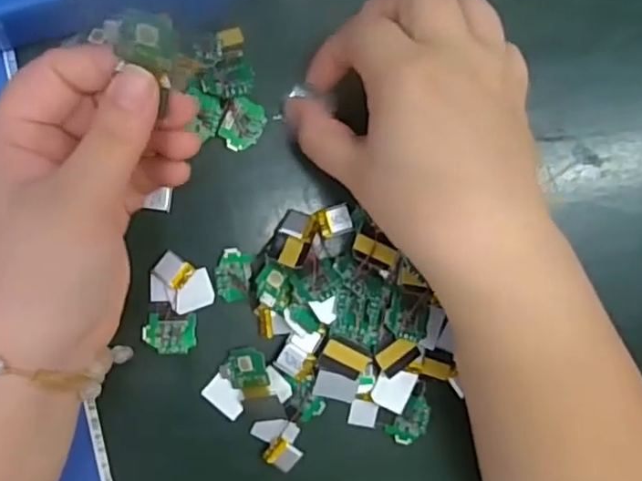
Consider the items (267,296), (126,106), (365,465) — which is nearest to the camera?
(126,106)

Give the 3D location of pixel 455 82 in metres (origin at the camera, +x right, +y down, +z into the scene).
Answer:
(0.051, -0.061, 0.267)

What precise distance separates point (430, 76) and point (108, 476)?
0.24m

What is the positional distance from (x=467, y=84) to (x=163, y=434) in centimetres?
21.2

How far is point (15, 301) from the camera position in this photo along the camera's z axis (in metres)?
0.22

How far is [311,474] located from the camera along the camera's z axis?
0.33m

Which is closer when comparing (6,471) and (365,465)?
(6,471)

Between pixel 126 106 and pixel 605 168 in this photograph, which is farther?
pixel 605 168

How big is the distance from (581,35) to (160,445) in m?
0.30

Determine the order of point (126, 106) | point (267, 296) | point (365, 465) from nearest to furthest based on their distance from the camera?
point (126, 106) < point (267, 296) < point (365, 465)

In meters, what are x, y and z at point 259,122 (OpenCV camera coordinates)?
(-0.032, -0.057, 0.316)

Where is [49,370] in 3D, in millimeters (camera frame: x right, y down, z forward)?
(-102, 49, 228)

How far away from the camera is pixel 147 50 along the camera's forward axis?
220 mm

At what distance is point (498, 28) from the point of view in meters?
0.30

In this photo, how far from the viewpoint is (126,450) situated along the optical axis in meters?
0.30

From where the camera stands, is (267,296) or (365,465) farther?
(365,465)

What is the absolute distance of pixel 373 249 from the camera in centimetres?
31.5

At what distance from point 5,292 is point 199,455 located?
0.14 metres

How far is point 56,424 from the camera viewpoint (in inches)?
9.79

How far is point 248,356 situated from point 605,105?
0.23 metres

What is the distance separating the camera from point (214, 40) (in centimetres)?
30.2

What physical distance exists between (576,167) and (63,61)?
0.26 meters

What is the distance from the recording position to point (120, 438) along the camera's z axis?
11.98 inches
